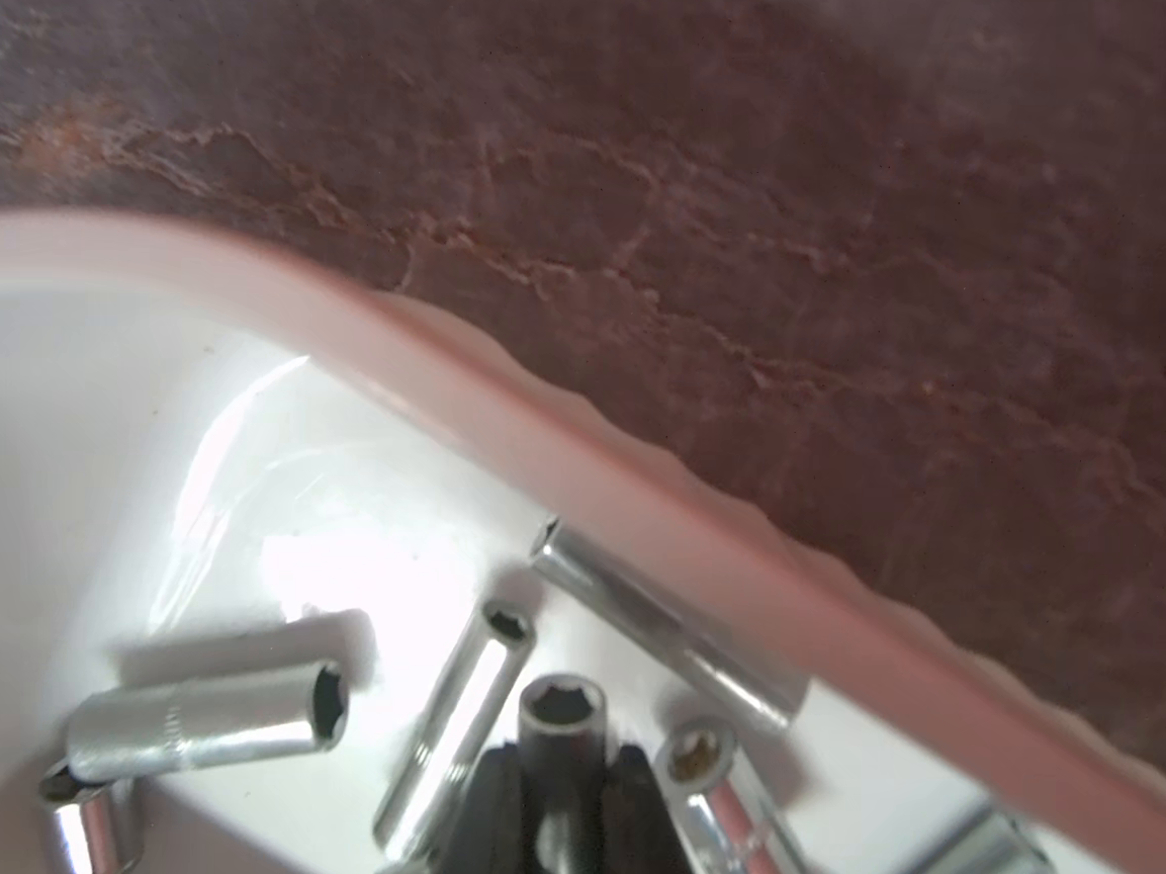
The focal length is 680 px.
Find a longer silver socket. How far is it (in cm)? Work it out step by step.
Position in the image: (500, 639)
Edges: (394, 860), (510, 610)
Size in the image = √((510 - 394)² + (860 - 610)²) = 276 px
Real size ≈ 5.2 cm
Depth = focal length × real size / size in the image = 680 × 5.2 / 276 = 12.8 cm
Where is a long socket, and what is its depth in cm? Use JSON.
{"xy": [560, 711], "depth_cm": 8.9}
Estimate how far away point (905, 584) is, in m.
0.119
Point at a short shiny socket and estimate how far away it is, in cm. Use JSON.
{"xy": [88, 816], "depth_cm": 12.9}
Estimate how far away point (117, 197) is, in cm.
11.8
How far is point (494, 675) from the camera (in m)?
0.121
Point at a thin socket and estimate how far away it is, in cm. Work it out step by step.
Position in the image: (257, 715)
Edges: (66, 742), (347, 702)
Size in the image = √((347 - 66)² + (742 - 702)²) = 284 px
Real size ≈ 5.0 cm
Depth = focal length × real size / size in the image = 680 × 5.0 / 284 = 12.0 cm
